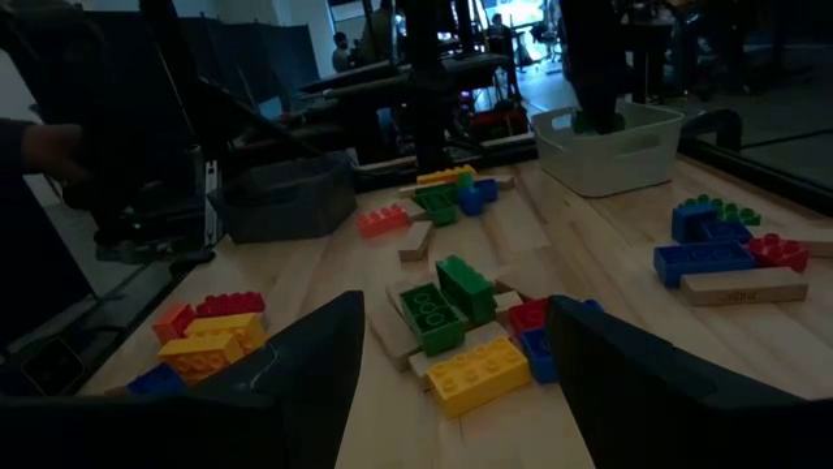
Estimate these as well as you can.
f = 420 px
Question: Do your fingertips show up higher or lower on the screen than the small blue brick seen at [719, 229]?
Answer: Lower

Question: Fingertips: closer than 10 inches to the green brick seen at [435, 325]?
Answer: Yep

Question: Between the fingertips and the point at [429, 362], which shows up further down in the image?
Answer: The point at [429, 362]

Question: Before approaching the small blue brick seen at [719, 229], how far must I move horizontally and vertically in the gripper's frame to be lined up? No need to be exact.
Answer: Right 10 inches, then down 3 inches

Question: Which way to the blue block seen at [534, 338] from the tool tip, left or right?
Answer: Right

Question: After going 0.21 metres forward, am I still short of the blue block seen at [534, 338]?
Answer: Nope

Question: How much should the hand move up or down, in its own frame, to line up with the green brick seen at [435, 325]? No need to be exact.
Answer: Down 4 inches

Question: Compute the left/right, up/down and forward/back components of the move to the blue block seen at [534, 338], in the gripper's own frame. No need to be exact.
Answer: Right 3 inches, then down 5 inches, then forward 6 inches

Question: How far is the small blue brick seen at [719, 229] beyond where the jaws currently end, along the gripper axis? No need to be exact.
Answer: 10 inches

